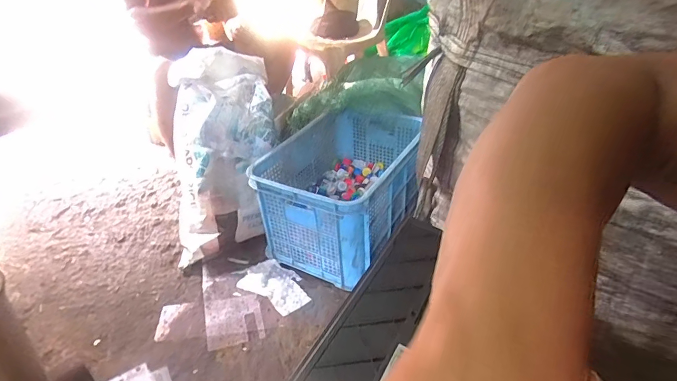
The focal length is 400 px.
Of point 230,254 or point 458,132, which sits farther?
point 230,254

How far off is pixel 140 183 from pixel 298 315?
0.96 metres

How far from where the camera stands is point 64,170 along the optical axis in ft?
5.44

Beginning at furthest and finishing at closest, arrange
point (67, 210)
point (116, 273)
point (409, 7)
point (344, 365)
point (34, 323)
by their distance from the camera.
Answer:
point (409, 7), point (67, 210), point (116, 273), point (34, 323), point (344, 365)

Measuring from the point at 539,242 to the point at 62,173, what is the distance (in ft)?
6.27

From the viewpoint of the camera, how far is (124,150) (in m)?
1.87

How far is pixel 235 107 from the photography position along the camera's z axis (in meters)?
1.21

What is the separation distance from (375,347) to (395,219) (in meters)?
0.77

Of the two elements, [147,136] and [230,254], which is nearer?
[230,254]

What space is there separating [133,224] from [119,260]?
0.19 metres

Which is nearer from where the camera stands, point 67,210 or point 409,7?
point 67,210

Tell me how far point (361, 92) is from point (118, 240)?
0.94 m

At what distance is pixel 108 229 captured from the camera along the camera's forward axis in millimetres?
1389

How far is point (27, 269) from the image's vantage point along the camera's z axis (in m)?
1.21

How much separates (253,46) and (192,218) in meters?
0.72

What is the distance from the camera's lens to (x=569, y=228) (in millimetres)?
159

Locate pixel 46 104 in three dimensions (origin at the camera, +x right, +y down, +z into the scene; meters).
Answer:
(-1.545, -0.455, 2.136)

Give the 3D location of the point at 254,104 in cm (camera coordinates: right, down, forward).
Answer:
(-27.1, -27.8, 130.2)

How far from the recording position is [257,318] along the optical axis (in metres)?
1.06

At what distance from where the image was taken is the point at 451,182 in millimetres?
856

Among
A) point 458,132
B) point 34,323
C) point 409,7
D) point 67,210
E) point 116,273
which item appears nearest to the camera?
point 458,132

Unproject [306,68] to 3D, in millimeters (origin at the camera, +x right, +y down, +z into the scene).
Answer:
(-157, -592, 1960)

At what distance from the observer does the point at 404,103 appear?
1309 mm
